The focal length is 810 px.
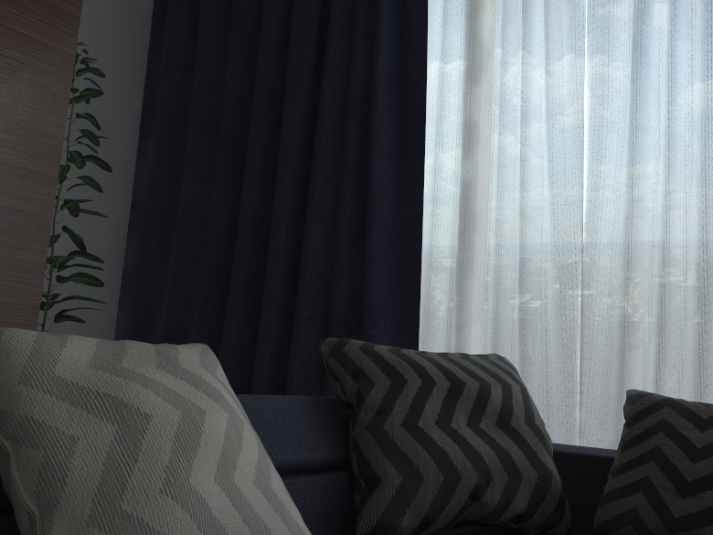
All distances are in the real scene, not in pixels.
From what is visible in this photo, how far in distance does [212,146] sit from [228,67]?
0.37 m

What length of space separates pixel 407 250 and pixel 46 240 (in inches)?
51.8

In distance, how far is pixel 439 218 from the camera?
3.08m

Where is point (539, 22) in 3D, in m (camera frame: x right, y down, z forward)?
(0.69, -0.92, 2.99)

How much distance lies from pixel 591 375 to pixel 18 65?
201cm

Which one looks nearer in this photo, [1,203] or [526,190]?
[1,203]

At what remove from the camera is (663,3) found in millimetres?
2764

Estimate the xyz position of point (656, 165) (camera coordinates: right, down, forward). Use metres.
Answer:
(1.02, -0.35, 2.70)

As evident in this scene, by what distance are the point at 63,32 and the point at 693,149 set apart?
2.03 meters

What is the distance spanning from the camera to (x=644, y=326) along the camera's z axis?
2.64 meters

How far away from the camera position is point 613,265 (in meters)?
2.73

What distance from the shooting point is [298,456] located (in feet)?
5.62

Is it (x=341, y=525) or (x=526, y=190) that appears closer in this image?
(x=341, y=525)

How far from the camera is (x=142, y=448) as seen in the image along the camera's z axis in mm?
1081

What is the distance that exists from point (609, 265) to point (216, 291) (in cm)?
169

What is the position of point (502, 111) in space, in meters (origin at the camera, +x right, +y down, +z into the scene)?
(0.55, -0.58, 2.98)

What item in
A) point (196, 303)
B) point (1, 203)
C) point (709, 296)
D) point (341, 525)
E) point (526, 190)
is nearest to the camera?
point (341, 525)

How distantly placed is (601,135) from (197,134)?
1857 mm

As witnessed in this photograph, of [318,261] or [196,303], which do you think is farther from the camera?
[196,303]

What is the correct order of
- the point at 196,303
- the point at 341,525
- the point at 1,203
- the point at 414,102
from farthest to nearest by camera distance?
1. the point at 196,303
2. the point at 414,102
3. the point at 1,203
4. the point at 341,525

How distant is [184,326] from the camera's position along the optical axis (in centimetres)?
364

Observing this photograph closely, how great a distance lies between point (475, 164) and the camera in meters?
3.02

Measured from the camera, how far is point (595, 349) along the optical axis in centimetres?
270
